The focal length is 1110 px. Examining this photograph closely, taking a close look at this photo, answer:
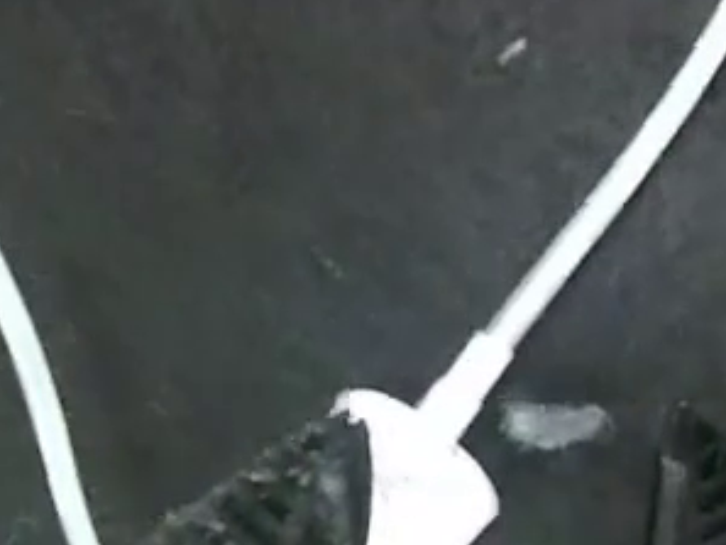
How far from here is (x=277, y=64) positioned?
13.2cm

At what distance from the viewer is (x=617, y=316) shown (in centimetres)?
13.7

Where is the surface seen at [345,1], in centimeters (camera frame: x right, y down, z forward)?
(-0.2, -3.1, 12.8)

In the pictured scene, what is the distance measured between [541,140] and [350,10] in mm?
27

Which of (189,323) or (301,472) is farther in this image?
(189,323)

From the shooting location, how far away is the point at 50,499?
160 mm

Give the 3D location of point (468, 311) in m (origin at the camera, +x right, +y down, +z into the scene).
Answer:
(0.013, 0.005, 0.140)

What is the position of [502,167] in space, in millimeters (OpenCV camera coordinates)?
(17, -13, 132)

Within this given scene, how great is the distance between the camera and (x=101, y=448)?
0.155 metres

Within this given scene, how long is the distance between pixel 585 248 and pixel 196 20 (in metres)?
0.053

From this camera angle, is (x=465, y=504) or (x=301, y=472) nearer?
(x=301, y=472)

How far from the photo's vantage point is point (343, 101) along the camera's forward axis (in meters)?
0.132

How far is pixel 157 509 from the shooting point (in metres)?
0.158

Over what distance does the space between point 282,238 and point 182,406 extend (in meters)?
0.029

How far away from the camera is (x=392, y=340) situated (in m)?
0.143

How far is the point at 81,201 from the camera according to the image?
14.2 centimetres

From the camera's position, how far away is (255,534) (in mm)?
112

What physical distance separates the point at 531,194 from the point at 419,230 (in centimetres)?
1.5

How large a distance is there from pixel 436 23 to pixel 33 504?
0.089 metres
